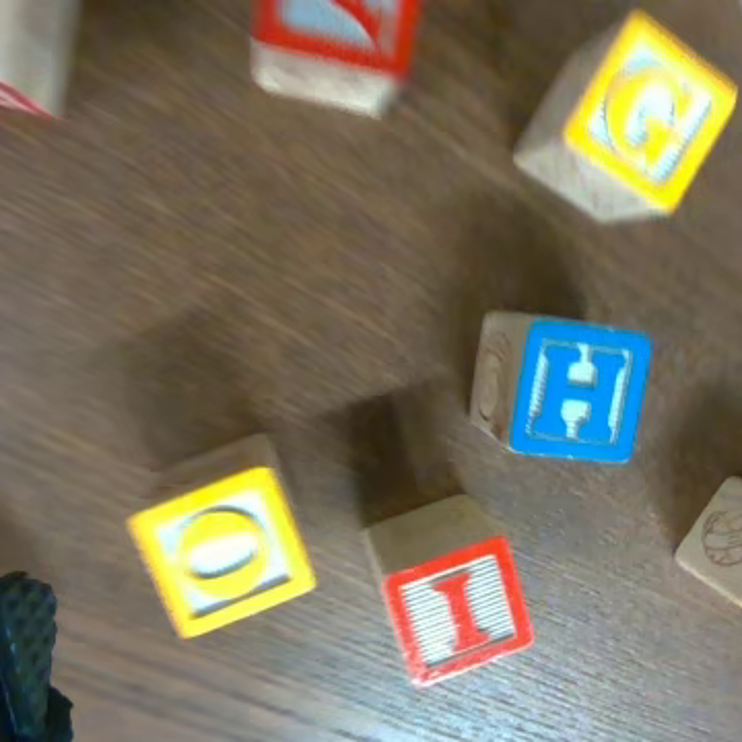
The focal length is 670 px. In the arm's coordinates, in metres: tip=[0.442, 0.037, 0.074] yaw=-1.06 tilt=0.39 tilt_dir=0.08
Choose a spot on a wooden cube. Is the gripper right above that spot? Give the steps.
Wooden cube: pixel (631, 120)
Going straight down, the gripper lands at: (325, 469)
Gap right in the image ≈ 0.063 m
Gap up in the image ≈ 0.083 m
Image right, in the arm's axes = (cos(yaw), sin(yaw)) = (cos(-1.06), sin(-1.06)) = (0.489, -0.872)
Image up, in the arm's axes = (-sin(yaw), cos(yaw)) = (0.872, 0.489)
Move = gap right × image right + gap up × image up = 0.063 × (0.489, -0.872) + 0.083 × (0.872, 0.489) = (0.103, -0.014) m
Target = tip + move = (0.442, 0.037) + (0.103, -0.014) = (0.545, 0.023) m
Distance to move = √(0.103² + (-0.014)²) = 0.104 m
Lined up (within 0.02 m)? 0.104 ≥ 0.02, so no
